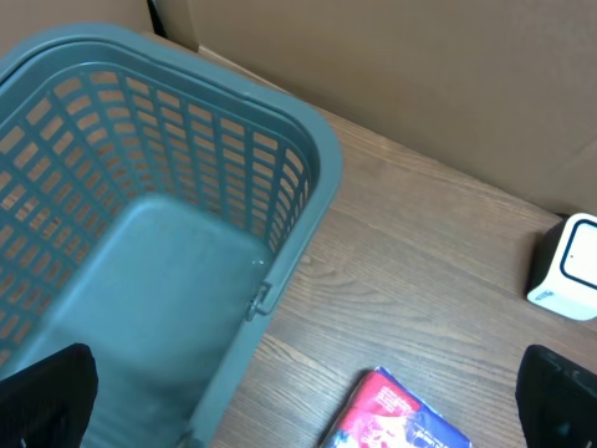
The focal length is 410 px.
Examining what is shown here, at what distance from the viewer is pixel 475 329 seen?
558 millimetres

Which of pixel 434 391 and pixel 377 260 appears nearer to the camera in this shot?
pixel 434 391

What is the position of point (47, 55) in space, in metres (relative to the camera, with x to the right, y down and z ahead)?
(-0.221, -0.149, 0.354)

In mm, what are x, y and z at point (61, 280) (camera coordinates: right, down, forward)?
(-302, 72, 512)

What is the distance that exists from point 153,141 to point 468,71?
1.344 feet

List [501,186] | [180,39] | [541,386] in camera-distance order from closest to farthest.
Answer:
[541,386] < [501,186] < [180,39]

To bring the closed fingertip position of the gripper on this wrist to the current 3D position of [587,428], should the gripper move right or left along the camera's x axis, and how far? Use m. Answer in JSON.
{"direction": "right", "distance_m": 0.049}

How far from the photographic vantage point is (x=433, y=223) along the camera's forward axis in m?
0.623

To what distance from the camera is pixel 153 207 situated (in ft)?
1.920

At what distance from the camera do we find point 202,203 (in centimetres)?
55.5

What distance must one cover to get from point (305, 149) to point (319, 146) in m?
0.019

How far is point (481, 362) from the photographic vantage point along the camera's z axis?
53.9 centimetres

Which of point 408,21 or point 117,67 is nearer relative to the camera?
point 117,67

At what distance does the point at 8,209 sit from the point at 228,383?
12.18 inches

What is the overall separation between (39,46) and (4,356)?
357 mm

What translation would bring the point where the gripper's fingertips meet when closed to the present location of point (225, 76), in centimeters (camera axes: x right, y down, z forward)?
(-6.2, -16.1, 25.2)

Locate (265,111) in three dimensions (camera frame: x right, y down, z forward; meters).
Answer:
(-0.028, -0.096, 0.345)

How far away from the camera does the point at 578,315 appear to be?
1.818 feet

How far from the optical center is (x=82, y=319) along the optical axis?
0.517 meters

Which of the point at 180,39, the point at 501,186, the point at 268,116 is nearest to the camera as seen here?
the point at 268,116

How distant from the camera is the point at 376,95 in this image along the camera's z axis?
64.0 cm

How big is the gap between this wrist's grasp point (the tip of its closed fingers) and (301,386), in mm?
450

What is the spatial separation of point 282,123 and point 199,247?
0.279 meters

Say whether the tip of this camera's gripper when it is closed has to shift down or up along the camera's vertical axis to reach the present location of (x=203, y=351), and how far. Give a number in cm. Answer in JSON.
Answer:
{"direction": "down", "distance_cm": 12.7}

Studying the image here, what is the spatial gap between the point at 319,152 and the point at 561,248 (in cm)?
41.2

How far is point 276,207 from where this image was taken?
0.442 m

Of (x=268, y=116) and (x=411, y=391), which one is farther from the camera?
(x=411, y=391)
